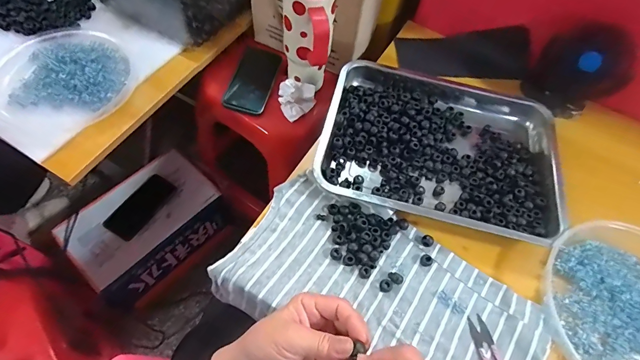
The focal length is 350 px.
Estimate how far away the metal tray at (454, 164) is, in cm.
54.1
